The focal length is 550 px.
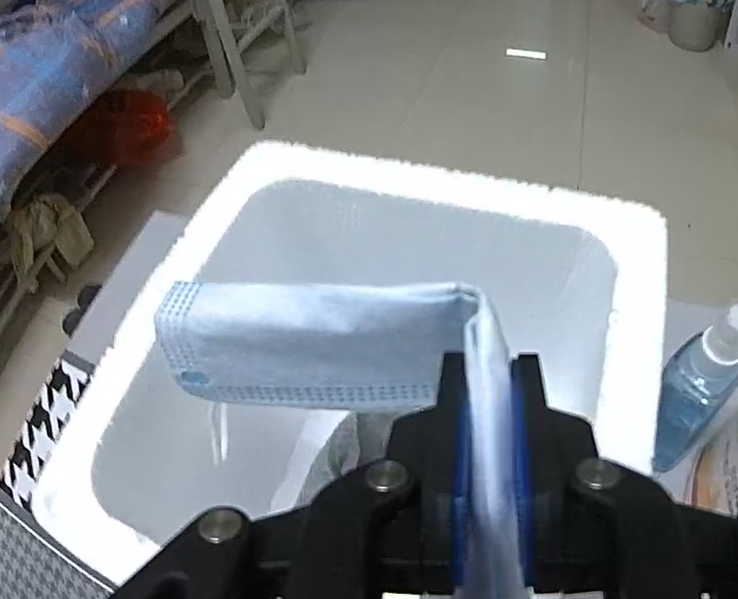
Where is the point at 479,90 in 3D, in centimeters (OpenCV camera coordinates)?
(37.3, -73.2, 178.7)

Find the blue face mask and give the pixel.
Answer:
(319, 348)

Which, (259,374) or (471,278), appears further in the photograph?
(471,278)

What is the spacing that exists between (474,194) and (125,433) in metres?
0.150

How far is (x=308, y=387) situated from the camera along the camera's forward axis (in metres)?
0.139

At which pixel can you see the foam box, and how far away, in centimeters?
(629, 245), 16.9 centimeters

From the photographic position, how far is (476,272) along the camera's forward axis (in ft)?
0.686

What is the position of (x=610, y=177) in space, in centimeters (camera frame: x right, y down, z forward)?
(70.1, -35.2, 145.7)

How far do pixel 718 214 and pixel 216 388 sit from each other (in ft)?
5.150

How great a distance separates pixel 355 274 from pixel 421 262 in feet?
0.109

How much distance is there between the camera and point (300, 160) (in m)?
0.218

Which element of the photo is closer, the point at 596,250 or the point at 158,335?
the point at 158,335

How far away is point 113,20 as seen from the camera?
1256 millimetres

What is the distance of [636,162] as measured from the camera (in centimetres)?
148.0

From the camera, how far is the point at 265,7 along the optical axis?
1842 mm

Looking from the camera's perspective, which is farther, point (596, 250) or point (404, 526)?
point (596, 250)

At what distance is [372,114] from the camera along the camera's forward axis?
5.819 feet

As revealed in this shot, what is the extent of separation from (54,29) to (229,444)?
1.267m

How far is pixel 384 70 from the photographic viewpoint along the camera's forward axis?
193.7 cm
